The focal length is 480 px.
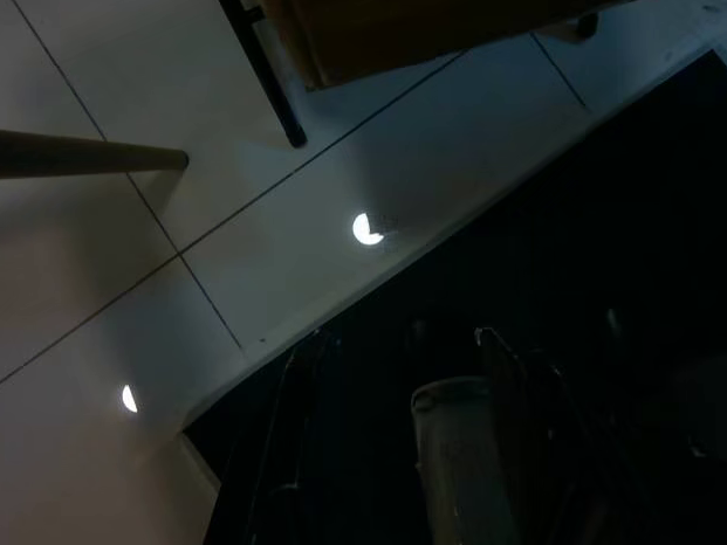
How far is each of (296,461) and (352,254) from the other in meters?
0.63

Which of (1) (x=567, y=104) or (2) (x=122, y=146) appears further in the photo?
(1) (x=567, y=104)

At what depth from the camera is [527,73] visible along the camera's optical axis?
0.67 metres

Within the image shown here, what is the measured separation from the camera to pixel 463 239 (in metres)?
0.68

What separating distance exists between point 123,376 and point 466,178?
23.64 inches

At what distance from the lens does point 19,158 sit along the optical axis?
0.42 meters

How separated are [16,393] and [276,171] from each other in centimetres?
54.1

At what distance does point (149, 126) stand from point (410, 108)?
39.1 cm

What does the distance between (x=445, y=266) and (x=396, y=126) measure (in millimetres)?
215

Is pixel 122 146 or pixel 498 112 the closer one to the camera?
pixel 122 146

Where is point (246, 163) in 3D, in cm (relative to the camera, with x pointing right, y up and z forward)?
(-17.3, 16.2, 69.9)

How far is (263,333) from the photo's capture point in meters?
0.71

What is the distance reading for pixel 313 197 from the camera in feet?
2.29

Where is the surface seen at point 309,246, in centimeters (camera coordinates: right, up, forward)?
(-7.9, 3.8, 69.9)

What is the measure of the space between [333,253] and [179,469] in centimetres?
40.7

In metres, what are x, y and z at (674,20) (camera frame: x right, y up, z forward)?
(0.435, 0.353, 0.648)

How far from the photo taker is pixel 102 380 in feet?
2.39

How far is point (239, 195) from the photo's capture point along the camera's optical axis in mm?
702

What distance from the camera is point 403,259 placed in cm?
68.7

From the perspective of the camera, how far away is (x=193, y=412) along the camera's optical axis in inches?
28.23

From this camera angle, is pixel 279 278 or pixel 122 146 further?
pixel 279 278
